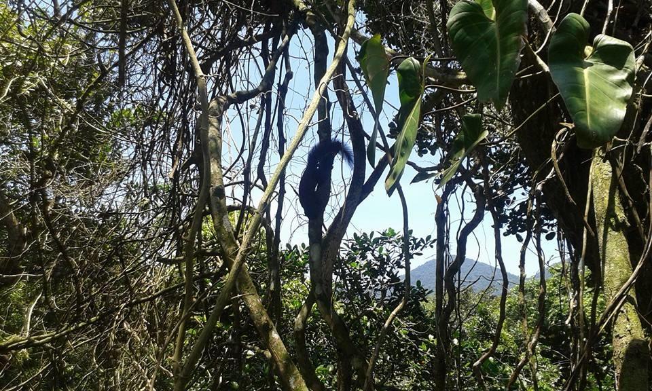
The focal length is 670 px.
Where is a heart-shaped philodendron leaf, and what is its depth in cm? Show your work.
Position in the image: (405, 118)
Edge pixels: (390, 194), (413, 58)
Size in the image = sqrt((413 - 390)**2 + (194 - 58)**2) = 138 px
Actual size ~ 29.9 cm
Depth = focal length * actual size / size in the image = 670 * 29.9 / 138 = 145.2 cm
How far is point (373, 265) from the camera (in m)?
2.990
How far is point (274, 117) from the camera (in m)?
2.158
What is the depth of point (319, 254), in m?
1.972
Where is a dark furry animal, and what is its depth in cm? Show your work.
Position in the image: (320, 175)
Edge pixels: (305, 215), (334, 140)
Size in the image = sqrt((334 - 305)**2 + (215 - 140)**2) = 80 px
Actual size ~ 26.1 cm
Depth = focal length * actual size / size in the image = 670 * 26.1 / 80 = 218.6 cm
